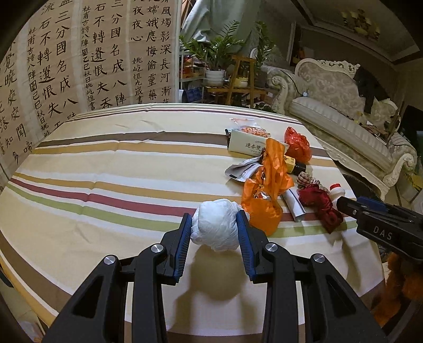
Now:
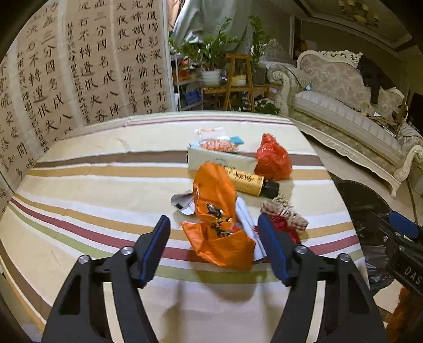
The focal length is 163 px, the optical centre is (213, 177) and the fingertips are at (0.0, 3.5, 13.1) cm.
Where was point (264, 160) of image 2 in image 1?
[295, 145]
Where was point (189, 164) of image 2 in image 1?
[229, 146]
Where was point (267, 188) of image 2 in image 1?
[298, 167]
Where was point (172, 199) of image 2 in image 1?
[227, 170]
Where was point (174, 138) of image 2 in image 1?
[205, 124]
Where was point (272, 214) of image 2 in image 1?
[306, 184]
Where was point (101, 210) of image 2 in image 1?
[142, 181]
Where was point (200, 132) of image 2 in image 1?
[235, 120]
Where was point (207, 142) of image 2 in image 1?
[246, 128]
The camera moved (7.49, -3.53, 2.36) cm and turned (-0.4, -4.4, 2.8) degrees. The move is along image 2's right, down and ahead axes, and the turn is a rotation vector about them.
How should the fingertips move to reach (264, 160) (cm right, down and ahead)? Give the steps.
In image 1: (295, 145)
Lens distortion: too large to triangulate
Depth ≈ 18.6 cm
Right of the camera ≈ 6.1 cm
Down from the camera ≈ -2.1 cm
From the fingertips = (right, down, depth) − fingertips = (6.1, -2.1, 18.6) − (0.0, 3.5, 13.1) = (6.1, -5.6, 5.5) cm
If I closed now, would that point be between the fingertips? no
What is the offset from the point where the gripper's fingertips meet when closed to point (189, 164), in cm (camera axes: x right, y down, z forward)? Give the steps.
In image 1: (229, 146)
Lens distortion: small
Without the rotation = (229, 146) rotated by (0.4, 4.4, -2.8) degrees = (240, 143)
Shift in x = 240 − 189 = 51 px
Pixels from centre = 240 − 213 = 27 px
Depth = (focal length × move right − pixels from centre × move ahead) ÷ shift = (163 × 7.49 − 27 × 2.36) ÷ 51 = (1220.87 − 63.72) ÷ 51 = 1157.15 ÷ 51 = 22.7 cm
Right of the camera = (x − centre x) × depth ÷ focal length = (189 − 213) × 22.7 ÷ 163 = -3.3 cm
Down from the camera = (y − centre y) × depth ÷ focal length = (164 − 177) × 22.7 ÷ 163 = -1.8 cm
From the fingertips = (right, down, depth) − fingertips = (-3.3, -1.8, 22.7) − (0.0, 3.5, 13.1) = (-3.3, -5.3, 9.6) cm
If I closed now, would that point be between the fingertips? no
